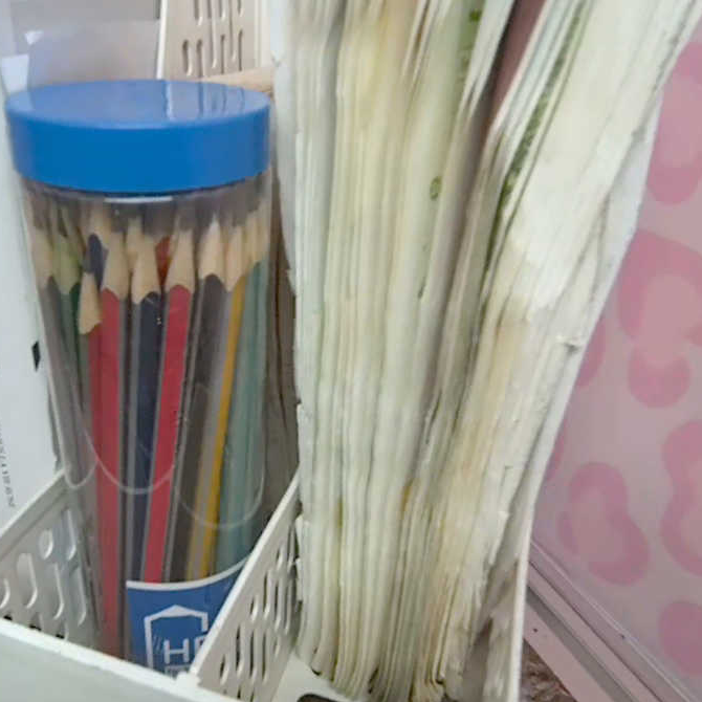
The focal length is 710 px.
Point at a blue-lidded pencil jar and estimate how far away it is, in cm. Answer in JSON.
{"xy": [136, 155], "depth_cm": 15.7}
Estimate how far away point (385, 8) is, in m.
0.167
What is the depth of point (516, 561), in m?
0.226
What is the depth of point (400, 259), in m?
0.190
